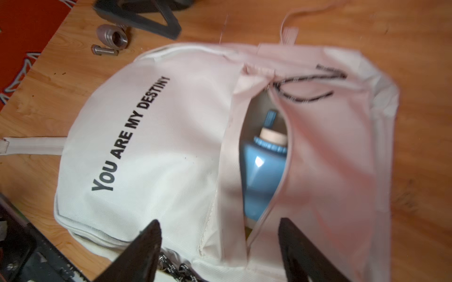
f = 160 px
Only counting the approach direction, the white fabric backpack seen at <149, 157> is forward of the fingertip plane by 7.0 cm.
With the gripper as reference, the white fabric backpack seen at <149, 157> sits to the left.
